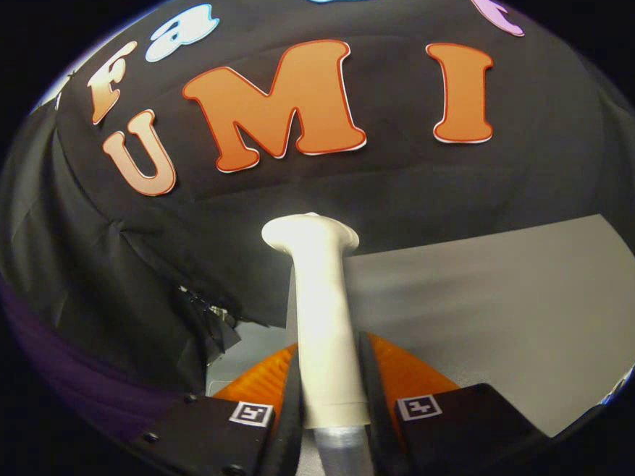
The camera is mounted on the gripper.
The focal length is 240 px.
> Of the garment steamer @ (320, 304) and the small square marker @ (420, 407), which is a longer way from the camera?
The garment steamer
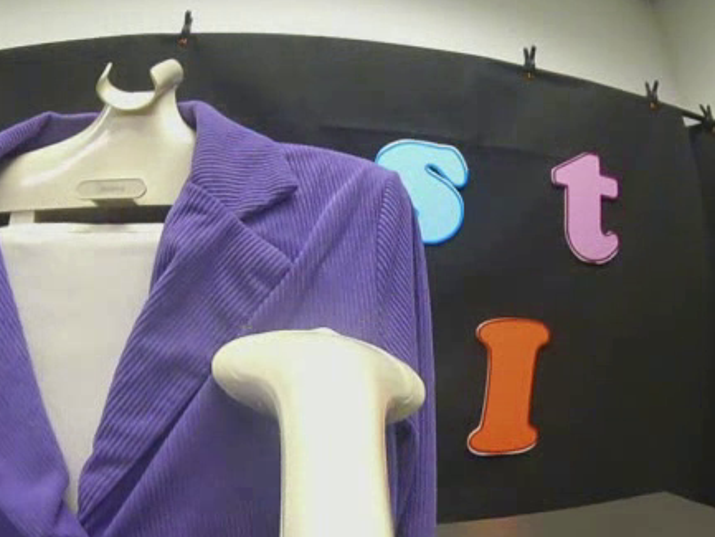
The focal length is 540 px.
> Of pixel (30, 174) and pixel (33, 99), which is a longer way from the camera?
Pixel (33, 99)
